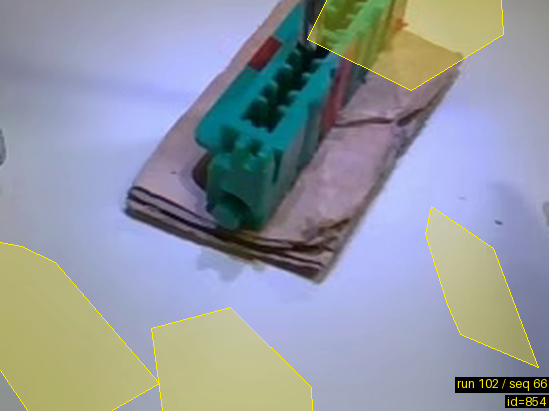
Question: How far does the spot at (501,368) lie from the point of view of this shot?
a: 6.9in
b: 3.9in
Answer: b: 3.9in

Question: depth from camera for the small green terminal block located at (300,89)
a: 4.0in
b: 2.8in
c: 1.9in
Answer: a: 4.0in

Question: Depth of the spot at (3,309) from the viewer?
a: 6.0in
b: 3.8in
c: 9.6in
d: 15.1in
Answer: b: 3.8in

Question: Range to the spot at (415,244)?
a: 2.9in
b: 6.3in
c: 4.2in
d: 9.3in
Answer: c: 4.2in

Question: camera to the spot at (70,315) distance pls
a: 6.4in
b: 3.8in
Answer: b: 3.8in

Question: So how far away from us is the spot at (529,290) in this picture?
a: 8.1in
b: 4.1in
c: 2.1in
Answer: b: 4.1in

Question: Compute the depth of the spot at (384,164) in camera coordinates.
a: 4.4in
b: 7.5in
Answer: a: 4.4in

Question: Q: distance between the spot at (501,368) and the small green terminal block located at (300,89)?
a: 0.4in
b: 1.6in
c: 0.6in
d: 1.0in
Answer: b: 1.6in

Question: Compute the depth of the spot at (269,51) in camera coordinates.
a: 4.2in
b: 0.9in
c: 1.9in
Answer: a: 4.2in

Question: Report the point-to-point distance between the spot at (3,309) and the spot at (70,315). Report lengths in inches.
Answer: 0.3in

